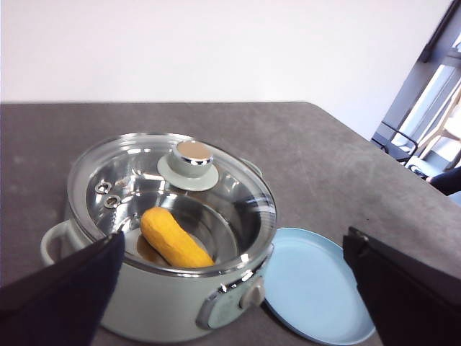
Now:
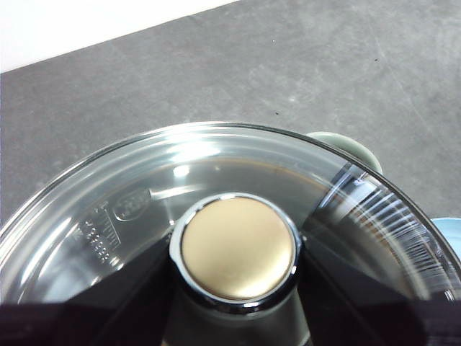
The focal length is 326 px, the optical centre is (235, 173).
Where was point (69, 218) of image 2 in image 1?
[121, 151]
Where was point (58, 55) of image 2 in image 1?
[95, 102]
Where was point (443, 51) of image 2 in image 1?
[338, 160]
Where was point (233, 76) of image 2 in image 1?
[204, 140]
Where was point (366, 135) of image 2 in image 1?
[275, 188]
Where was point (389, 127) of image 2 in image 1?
[290, 188]
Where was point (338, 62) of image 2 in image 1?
[271, 149]
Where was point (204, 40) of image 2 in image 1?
[190, 117]
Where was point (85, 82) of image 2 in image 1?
[110, 120]
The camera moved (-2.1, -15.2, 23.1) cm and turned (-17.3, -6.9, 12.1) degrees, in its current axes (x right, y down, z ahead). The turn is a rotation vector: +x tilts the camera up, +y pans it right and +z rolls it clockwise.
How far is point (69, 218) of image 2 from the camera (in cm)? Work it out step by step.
In image 1: (121, 151)
Lens distortion: small
Corrected for the turn = (121, 151) rotated by (17.3, 6.9, -12.1) degrees = (146, 72)
Disparity in y = 72 − 218 = -146 px
Pixels from centre = 72 − 173 = -101 px
Depth = (focal length × move down − pixels from centre × move ahead) ÷ disparity = (326 × (-15.2) − (-101) × 23.1) ÷ (-146) = (-4955.2 − (-2333.1)) ÷ (-146) = -2622.1 ÷ (-146) = 18.0 cm
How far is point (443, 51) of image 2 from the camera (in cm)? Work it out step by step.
In image 1: (338, 160)
Lens distortion: small
Corrected for the turn = (338, 160) rotated by (17.3, 6.9, -12.1) degrees = (376, 25)
Disparity in x = 376 − 443 = -67 px
Pixels from centre = 376 − 235 = 141 px
Depth = (focal length × move right − pixels from centre × move ahead) ÷ disparity = (326 × (-2.1) − 141 × 23.1) ÷ (-67) = (-684.6 − 3257.1) ÷ (-67) = -3941.7 ÷ (-67) = 58.8 cm
